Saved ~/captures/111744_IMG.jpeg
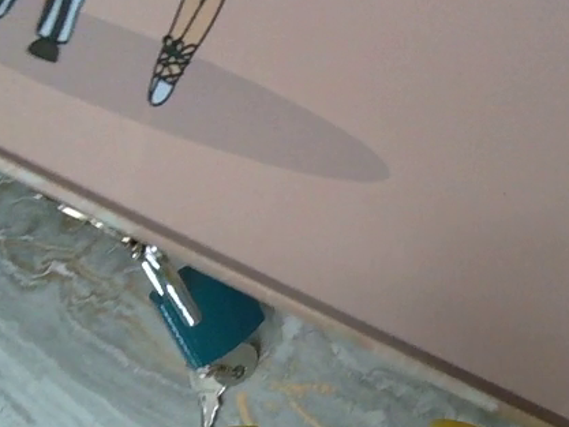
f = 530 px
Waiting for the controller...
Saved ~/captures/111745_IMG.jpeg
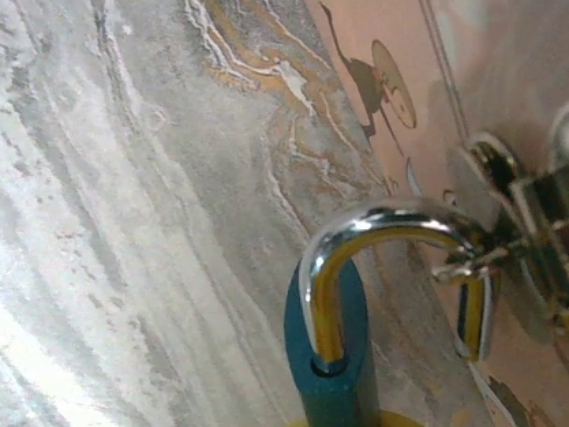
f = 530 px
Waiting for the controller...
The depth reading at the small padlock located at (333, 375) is 2.7in.
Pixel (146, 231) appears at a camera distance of 4.1in.
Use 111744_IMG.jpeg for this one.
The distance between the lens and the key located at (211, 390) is 6.4in.
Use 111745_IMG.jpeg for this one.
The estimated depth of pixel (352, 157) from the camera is 4.2in.
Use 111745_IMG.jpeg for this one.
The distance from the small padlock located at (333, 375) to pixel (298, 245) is 1.6in.
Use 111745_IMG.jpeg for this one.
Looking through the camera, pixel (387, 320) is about 4.2in away.
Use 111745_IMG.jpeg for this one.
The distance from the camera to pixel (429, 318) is 4.3in.
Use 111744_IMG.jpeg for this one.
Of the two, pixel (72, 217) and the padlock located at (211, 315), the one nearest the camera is the padlock located at (211, 315).
